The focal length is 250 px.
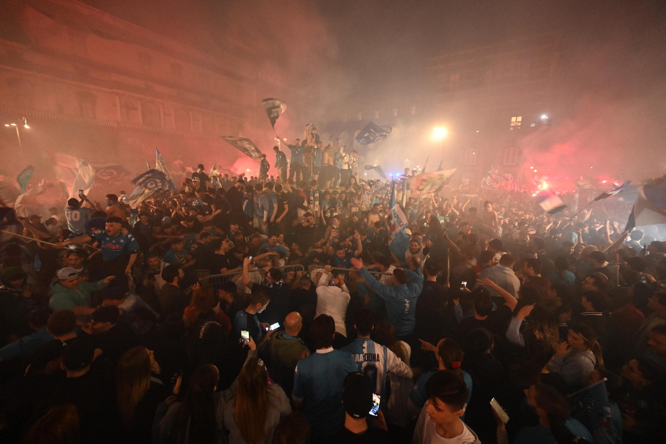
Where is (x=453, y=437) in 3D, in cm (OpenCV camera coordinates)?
(97, 173, 197)

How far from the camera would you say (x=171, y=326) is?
11.3ft

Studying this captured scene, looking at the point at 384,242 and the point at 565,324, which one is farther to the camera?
the point at 384,242

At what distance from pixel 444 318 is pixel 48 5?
4519 cm

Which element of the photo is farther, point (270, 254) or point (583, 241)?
point (583, 241)

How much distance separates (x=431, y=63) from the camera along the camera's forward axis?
52.7 m

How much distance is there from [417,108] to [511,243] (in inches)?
2101

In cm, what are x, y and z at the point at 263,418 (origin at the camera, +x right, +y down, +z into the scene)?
(-63, 177, 222)

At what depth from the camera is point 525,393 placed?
2691mm

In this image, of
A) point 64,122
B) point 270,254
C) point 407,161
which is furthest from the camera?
point 407,161

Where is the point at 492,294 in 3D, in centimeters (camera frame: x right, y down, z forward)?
(332, 151, 513)

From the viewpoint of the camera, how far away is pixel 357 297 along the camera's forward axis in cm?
537

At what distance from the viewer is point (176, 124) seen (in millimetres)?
35312

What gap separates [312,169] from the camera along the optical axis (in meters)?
15.5

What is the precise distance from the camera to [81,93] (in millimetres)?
28062

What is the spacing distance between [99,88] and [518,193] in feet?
158

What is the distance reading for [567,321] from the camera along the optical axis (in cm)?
460

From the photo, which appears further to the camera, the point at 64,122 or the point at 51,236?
the point at 64,122

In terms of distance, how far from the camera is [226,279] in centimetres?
607

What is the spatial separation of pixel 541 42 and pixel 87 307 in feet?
209

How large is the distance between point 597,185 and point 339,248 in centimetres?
3558

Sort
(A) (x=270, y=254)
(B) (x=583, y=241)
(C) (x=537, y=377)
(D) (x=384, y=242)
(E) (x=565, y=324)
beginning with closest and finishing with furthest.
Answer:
(C) (x=537, y=377), (E) (x=565, y=324), (A) (x=270, y=254), (D) (x=384, y=242), (B) (x=583, y=241)

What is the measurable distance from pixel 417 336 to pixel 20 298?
6.65 m
